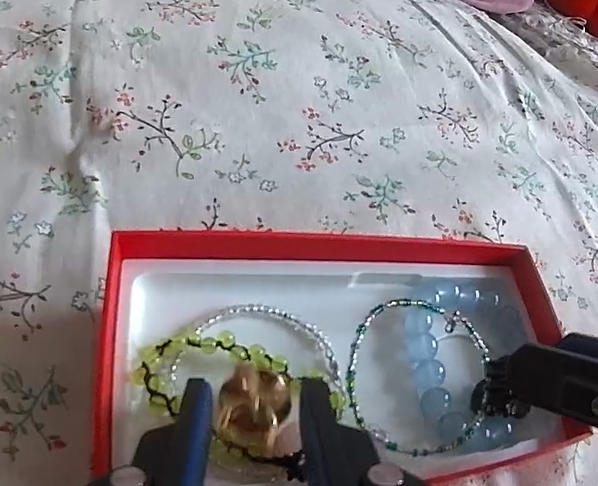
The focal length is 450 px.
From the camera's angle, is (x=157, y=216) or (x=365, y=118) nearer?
(x=157, y=216)

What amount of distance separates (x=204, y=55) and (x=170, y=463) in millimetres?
258

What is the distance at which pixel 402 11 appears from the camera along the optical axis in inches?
15.20

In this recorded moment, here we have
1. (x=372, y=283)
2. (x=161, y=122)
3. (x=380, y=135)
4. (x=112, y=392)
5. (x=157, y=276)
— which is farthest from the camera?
(x=380, y=135)

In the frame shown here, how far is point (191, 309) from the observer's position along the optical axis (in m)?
0.153

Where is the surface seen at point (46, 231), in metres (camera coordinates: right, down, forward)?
(-0.122, -0.008, 0.193)

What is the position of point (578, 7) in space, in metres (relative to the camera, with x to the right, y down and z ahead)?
(0.532, -0.449, 0.632)

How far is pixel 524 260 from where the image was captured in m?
0.190

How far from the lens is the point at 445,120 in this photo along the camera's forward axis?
0.322 m

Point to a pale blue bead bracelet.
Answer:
[424, 349]

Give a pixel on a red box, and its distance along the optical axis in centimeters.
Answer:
(323, 247), 16.8 centimeters

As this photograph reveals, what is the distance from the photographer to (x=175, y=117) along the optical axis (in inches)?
9.95

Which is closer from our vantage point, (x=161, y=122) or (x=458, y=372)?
(x=458, y=372)

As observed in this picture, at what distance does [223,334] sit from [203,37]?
0.218 metres

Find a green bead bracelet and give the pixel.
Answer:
(163, 363)

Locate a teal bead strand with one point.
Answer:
(363, 334)

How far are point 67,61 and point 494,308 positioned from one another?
0.924 ft

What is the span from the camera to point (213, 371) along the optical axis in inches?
5.48

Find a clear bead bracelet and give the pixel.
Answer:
(272, 312)

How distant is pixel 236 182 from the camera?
24.6 centimetres

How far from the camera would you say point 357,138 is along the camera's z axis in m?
0.289

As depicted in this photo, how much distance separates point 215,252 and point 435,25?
0.361 m
